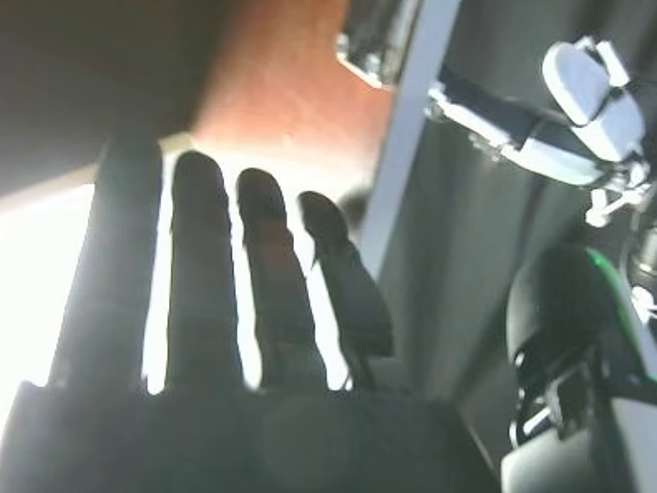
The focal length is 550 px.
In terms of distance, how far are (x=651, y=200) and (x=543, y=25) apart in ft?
1.638

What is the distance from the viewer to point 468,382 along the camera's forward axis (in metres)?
1.109

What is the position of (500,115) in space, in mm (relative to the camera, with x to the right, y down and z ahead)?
(143, -109, 469)

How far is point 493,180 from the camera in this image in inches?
38.87

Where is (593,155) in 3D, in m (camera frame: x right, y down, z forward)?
(0.229, -0.080, 0.474)

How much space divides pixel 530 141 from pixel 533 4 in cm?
52.9

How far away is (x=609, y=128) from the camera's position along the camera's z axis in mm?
452

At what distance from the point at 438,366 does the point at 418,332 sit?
0.086 m

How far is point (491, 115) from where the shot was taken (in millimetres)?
469

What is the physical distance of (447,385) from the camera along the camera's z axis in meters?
1.126

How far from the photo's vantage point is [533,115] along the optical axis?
1.542 feet

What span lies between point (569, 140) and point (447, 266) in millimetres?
594

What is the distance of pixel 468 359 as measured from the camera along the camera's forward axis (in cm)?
109.4

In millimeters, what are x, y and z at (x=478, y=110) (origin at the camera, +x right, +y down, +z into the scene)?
(125, -112, 469)

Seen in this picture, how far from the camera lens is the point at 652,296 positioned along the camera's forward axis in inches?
21.71

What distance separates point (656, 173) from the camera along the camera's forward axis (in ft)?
1.597
